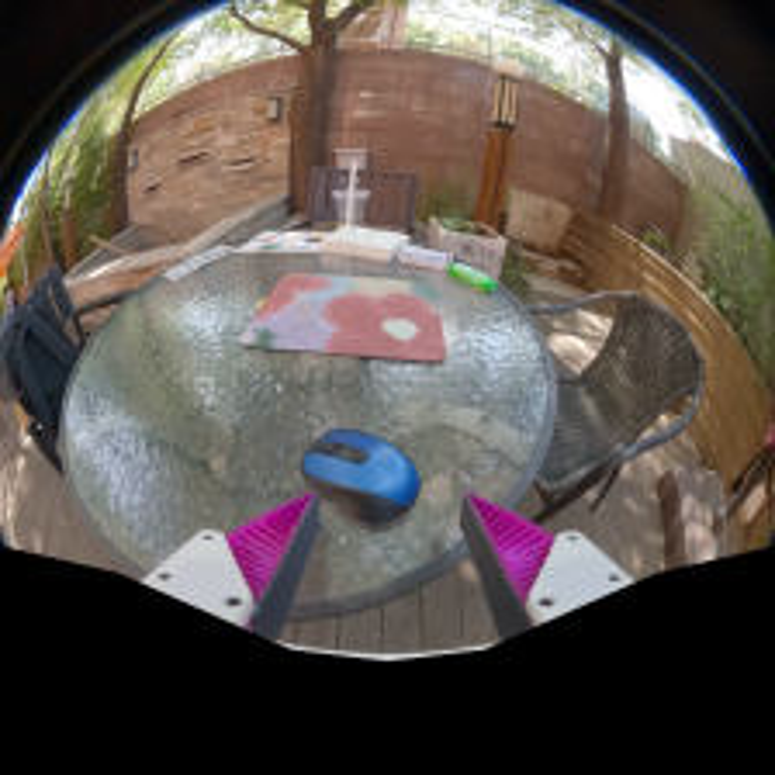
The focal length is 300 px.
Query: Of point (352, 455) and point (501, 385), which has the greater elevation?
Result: point (352, 455)
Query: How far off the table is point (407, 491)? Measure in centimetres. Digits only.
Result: 2.3
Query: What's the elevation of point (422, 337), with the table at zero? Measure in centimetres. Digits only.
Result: 0.0
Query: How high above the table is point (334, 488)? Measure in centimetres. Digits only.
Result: 1.9
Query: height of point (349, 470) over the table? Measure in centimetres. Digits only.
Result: 2.6
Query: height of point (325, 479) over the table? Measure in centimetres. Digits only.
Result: 2.0
